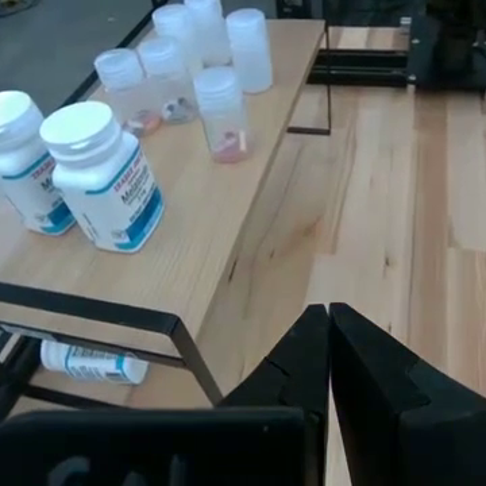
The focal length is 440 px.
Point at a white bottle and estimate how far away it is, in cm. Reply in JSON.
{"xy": [0, 120], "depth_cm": 24.2}
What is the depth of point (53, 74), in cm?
257.0
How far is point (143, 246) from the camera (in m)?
0.283
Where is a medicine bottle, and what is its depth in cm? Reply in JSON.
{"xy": [216, 83], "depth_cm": 29.5}
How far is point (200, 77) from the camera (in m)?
0.299
